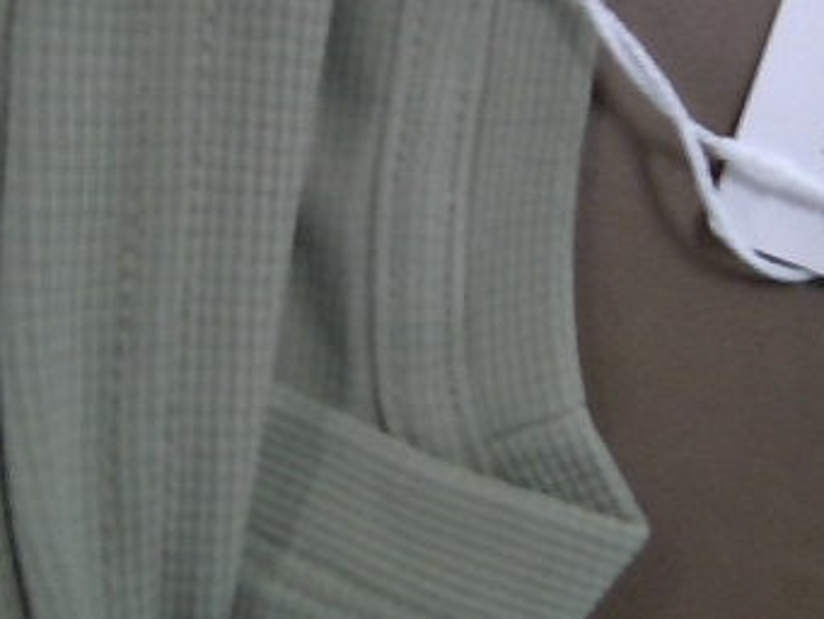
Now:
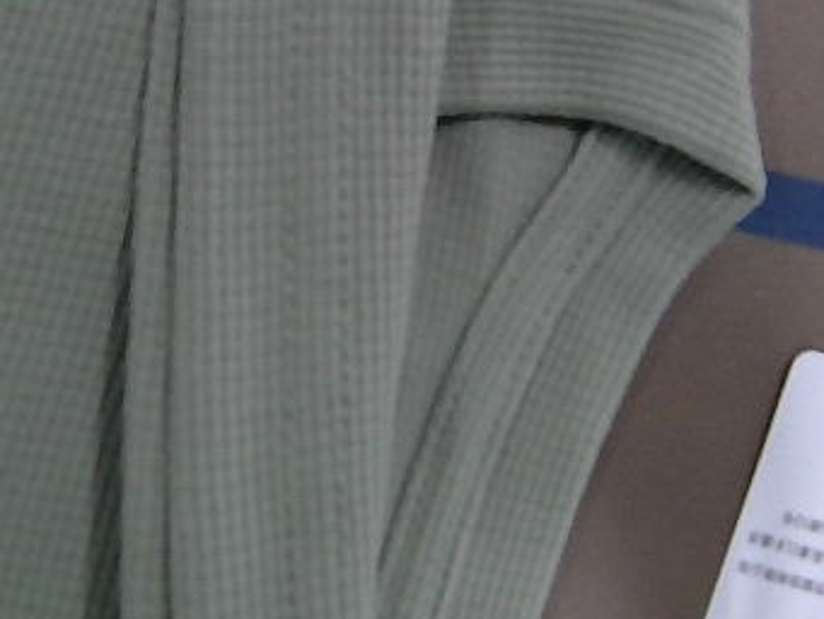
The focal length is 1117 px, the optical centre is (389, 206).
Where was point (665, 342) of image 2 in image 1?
out of view
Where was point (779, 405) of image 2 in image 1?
out of view
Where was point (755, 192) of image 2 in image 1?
out of view
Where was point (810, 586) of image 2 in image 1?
out of view
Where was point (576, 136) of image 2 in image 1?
out of view
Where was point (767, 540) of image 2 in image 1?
out of view
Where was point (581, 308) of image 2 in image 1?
out of view
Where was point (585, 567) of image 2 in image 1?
out of view
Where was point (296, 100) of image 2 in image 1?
out of view
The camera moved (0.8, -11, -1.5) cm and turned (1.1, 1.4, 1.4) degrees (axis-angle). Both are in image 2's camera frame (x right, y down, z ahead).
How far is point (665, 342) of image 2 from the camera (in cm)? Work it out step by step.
Match in image 1: out of view, so can't triangulate
Estimated depth ≈ 16.5 cm
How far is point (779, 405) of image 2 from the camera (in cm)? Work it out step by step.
Match in image 1: out of view, so can't triangulate
Estimated depth ≈ 16.7 cm
